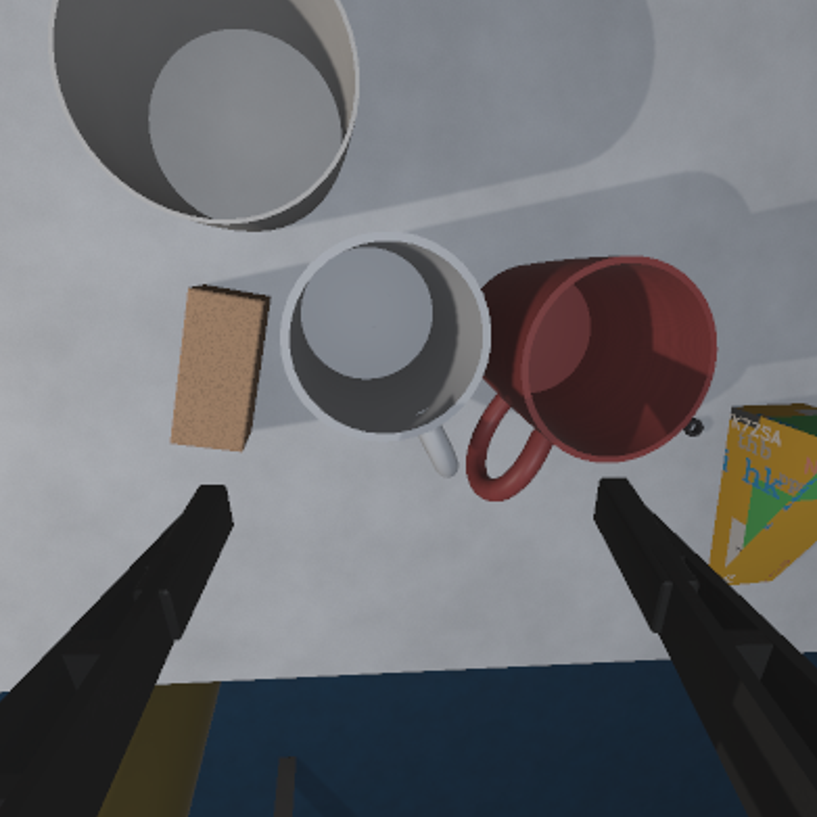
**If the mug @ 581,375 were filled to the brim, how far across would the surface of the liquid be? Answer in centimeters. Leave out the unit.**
7.4

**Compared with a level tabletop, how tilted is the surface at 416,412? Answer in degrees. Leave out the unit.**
90

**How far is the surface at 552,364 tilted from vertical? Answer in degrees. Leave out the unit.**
90

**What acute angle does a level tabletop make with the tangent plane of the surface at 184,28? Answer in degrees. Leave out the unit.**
87

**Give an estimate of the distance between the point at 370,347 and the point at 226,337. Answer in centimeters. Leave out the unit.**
7.2

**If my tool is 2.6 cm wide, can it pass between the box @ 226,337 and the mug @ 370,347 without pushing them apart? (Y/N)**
N

